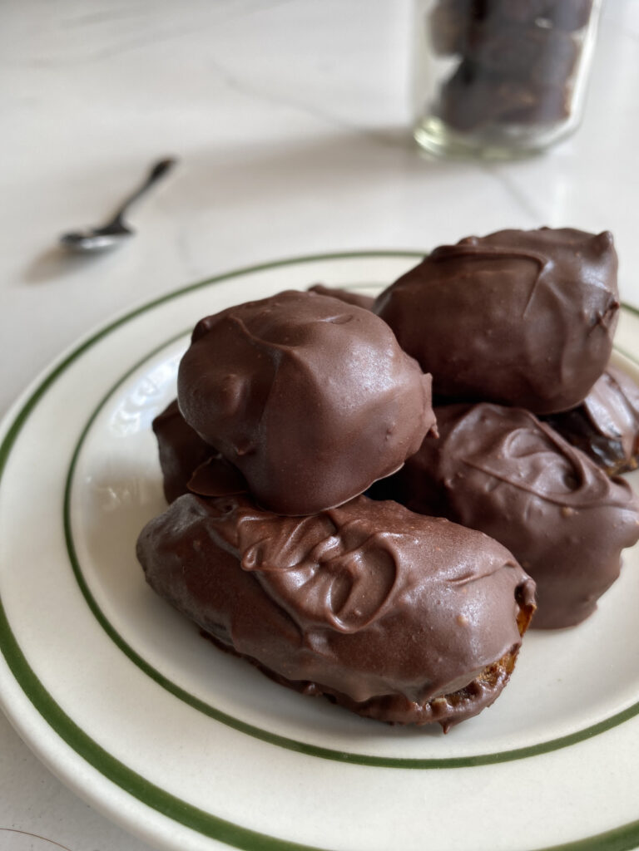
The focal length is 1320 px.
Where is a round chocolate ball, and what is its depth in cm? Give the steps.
Location: (304, 398)
Opposite edges: (183, 357), (423, 436)
Size in the image = √((423 − 183)² + (436 − 357)²) = 253 px
Real size ≈ 3.6 cm
Depth = focal length × real size / size in the image = 1320 × 3.6 / 253 = 18.8 cm
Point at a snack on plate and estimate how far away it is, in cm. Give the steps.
Location: (349, 602)
Opposite edges: (137, 548), (519, 643)
Size in the image = √((519 − 137)² + (643 − 548)²) = 394 px
Real size ≈ 5.4 cm
Depth = focal length × real size / size in the image = 1320 × 5.4 / 394 = 18.1 cm
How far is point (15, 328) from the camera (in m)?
0.272
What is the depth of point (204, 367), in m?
0.191
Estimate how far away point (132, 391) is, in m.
0.233
